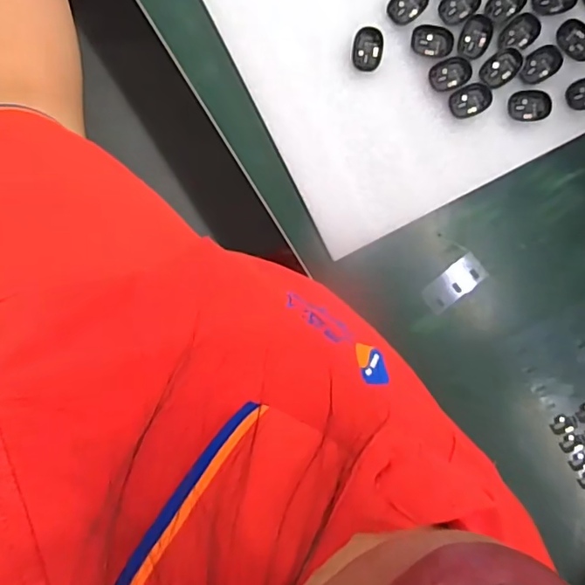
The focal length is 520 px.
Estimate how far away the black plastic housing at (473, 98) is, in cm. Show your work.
Endpoints: (450, 111), (491, 90)
Physical size ≈ 3.1 cm
Apparent size = √((491 - 450)² + (111 - 90)²) = 46 px
Depth = focal length · physical size / apparent size = 520 · 3.1 / 46 = 35.0 cm
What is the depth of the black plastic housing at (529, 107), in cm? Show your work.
Endpoints: (507, 105), (552, 105)
Physical size ≈ 3.0 cm
Apparent size = 552 - 507 = 45 px
Depth = focal length · physical size / apparent size = 520 · 3.0 / 45 = 34.7 cm
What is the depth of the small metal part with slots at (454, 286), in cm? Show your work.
Endpoints: (427, 305), (479, 262)
Physical size ≈ 4.9 cm
Apparent size = √((479 - 427)² + (305 - 262)²) = 67 px
Depth = focal length · physical size / apparent size = 520 · 4.9 / 67 = 38.0 cm
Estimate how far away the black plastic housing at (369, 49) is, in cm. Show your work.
Endpoints: (368, 26), (368, 72)
Physical size ≈ 3.1 cm
Apparent size = 72 - 26 = 46 px
Depth = focal length · physical size / apparent size = 520 · 3.1 / 46 = 35.0 cm
